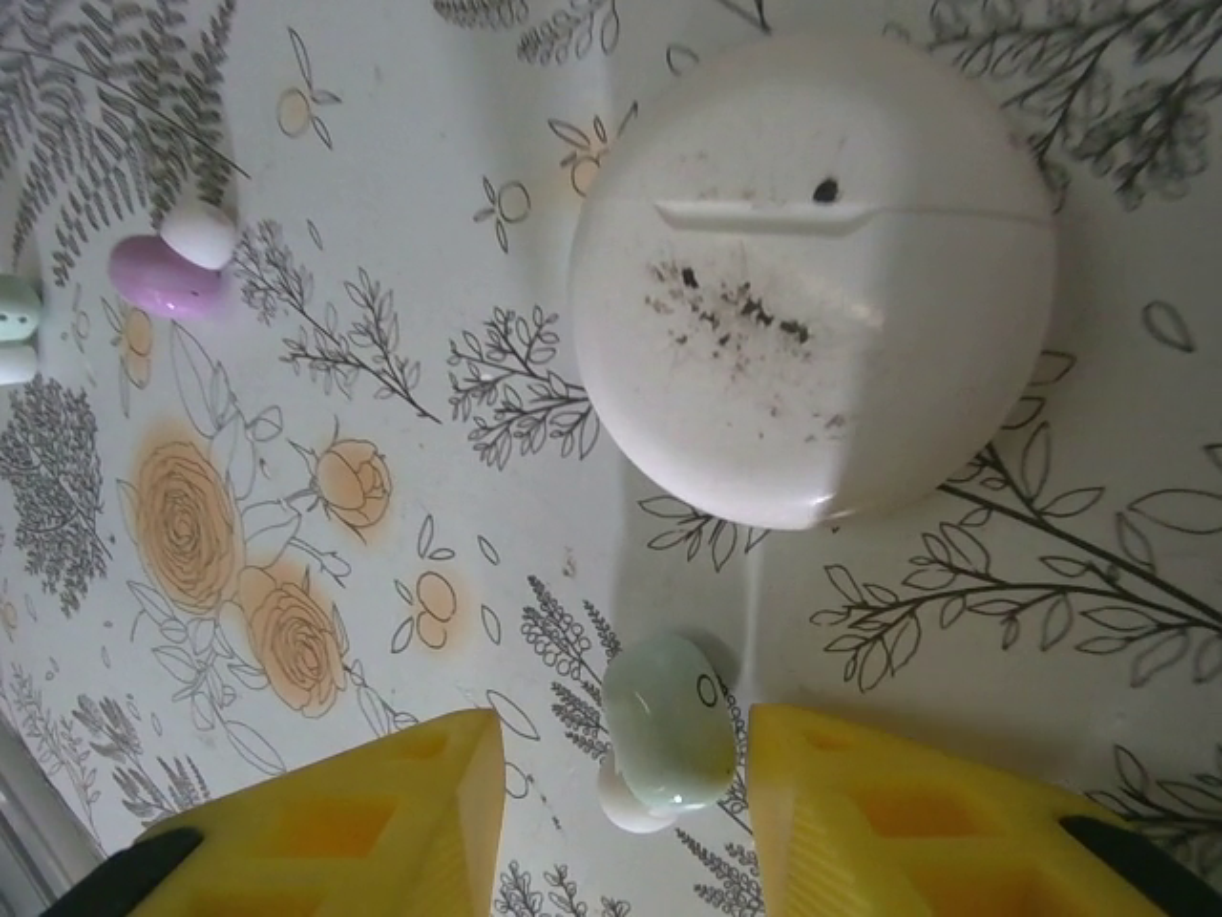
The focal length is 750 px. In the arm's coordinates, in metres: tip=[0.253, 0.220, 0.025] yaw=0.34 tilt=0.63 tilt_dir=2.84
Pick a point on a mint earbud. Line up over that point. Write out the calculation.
Mint earbud: pixel (669, 723)
Where the gripper would land: (630, 738)
Offset right in the image: about 0.004 m
Offset up in the image: about 0.003 m
Image right, in the arm's axes = (cos(yaw), sin(yaw)) = (cos(0.34), sin(0.34)) = (0.943, 0.333)
Image up, in the arm's axes = (-sin(yaw), cos(yaw)) = (-0.333, 0.943)
Move = offset right * image right + offset up * image up = 0.004 * (0.943, 0.333) + 0.003 * (-0.333, 0.943) = (0.003, 0.004) m
Goal = tip + move = (0.253, 0.220) + (0.003, 0.004) = (0.256, 0.224) m
Length of the move = sqrt(0.003^2 + 0.004^2) = 0.005 m
Lined up before moving (within 0.02 m)? 0.005 < 0.02, so yes
